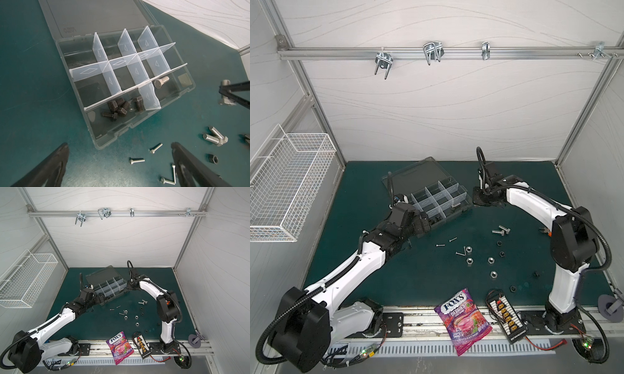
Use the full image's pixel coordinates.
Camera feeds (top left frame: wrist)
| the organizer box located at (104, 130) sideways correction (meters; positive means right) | -0.03 |
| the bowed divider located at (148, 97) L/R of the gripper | right |
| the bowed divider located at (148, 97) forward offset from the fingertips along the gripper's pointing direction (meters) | 0.15 |
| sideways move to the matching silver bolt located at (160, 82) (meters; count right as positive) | 0.11 |
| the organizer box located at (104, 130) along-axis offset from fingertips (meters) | 0.10 |
